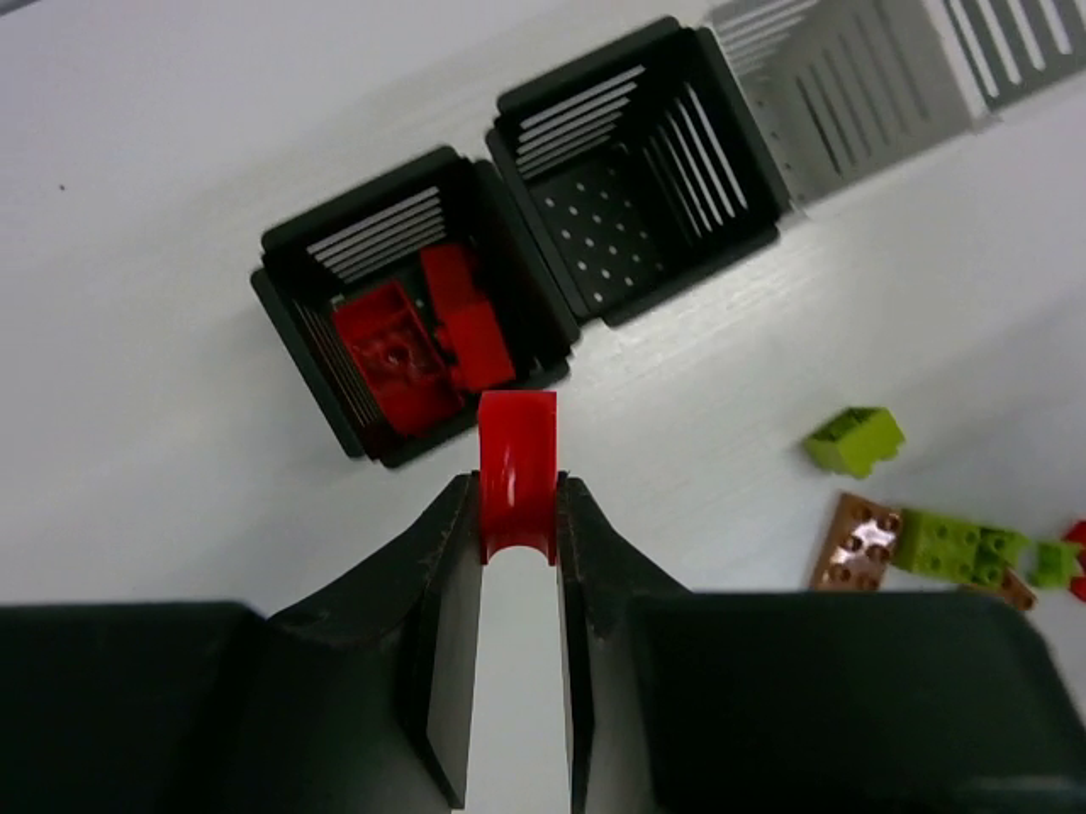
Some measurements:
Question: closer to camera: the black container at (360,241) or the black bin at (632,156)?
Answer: The black container.

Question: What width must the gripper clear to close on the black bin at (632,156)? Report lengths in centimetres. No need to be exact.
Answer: 8 centimetres.

